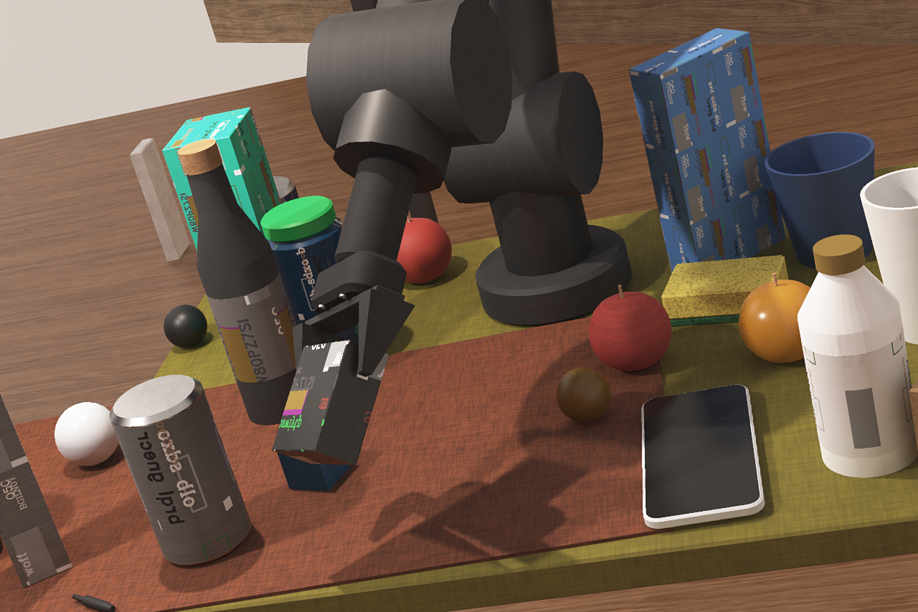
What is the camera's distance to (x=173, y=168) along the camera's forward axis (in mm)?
1354

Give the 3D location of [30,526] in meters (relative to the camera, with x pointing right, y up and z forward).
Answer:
(-0.305, -0.157, 1.136)

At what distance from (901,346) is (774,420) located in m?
0.139

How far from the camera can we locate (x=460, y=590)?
1.036 meters

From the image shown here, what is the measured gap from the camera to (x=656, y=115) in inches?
50.28

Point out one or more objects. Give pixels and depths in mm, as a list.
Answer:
- sponge (716,288): 1249 mm
- box (708,149): 1296 mm

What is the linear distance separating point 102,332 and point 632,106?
165.8 cm

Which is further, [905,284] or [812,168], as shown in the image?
[812,168]

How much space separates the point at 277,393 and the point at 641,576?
0.382m

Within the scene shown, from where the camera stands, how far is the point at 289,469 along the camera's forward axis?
117.4cm

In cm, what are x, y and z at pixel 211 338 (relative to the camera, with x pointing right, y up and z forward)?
(-22.9, -3.0, 148.1)

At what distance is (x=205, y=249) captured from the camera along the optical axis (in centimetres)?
123.2

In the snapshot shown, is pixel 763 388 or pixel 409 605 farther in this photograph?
pixel 763 388

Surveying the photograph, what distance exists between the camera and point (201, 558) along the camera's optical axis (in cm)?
111.0

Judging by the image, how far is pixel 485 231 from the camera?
4062mm

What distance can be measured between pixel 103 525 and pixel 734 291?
0.514 meters

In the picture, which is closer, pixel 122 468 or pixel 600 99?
pixel 122 468

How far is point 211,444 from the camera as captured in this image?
109.6 cm
